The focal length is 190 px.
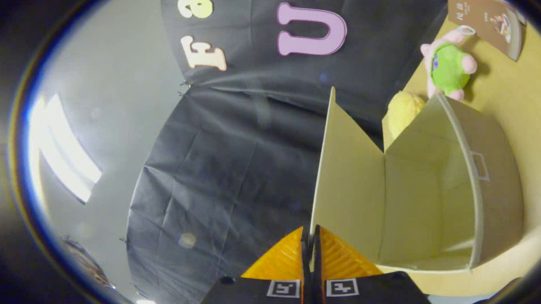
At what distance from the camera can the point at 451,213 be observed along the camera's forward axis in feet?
0.710

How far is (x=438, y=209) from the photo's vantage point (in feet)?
0.811

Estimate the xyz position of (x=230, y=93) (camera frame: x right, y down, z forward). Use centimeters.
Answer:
(-27.2, -42.6, 115.0)

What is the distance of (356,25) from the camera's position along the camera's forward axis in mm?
520

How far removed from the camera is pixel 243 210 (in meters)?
0.796

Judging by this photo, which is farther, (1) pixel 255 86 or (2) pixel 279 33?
(1) pixel 255 86

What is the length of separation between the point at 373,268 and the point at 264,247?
2.466 ft

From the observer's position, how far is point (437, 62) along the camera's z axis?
0.227 m

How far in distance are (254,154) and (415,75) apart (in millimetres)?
821

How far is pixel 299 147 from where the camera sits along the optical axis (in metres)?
0.908

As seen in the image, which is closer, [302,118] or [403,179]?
[403,179]

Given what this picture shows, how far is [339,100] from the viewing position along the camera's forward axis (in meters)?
0.920

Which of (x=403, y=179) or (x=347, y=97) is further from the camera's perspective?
(x=347, y=97)

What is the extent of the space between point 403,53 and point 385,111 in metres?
0.401

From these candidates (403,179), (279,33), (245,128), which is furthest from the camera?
(245,128)

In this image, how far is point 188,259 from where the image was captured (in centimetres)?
71.2

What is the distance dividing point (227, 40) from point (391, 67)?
83.6 cm

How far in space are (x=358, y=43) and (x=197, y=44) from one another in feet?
2.968

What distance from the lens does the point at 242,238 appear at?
28.96 inches

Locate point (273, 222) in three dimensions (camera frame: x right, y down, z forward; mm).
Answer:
(2, 342, 753)

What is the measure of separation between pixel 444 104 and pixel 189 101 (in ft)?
4.443

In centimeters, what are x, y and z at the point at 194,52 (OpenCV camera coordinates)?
(-52.8, -71.2, 97.3)

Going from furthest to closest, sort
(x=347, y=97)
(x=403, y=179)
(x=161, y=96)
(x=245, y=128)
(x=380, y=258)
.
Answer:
1. (x=161, y=96)
2. (x=245, y=128)
3. (x=347, y=97)
4. (x=403, y=179)
5. (x=380, y=258)
